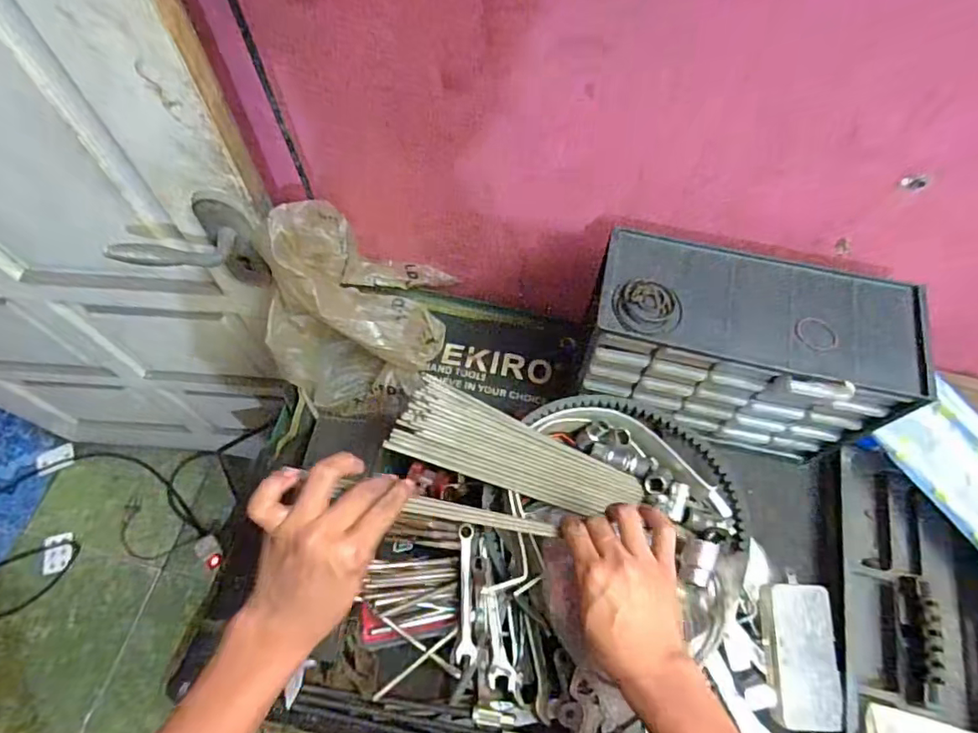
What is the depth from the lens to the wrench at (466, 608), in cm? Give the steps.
Opposite edges: (465, 523), (465, 666)
True size parallel to the image plane ~ 14.1 cm
Apparent size = 666 - 523 = 143 px
Focal length ~ 550 px
Depth = focal length * true size / apparent size = 550 * 14.1 / 143 = 54.2 cm
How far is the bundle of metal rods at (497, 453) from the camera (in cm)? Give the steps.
Opposite edges: (414, 392), (636, 503)
True size parallel to the image plane ~ 25.2 cm
Apparent size = sqrt((636 - 414)**2 + (503 - 392)**2) = 248 px
Depth = focal length * true size / apparent size = 550 * 25.2 / 248 = 55.9 cm
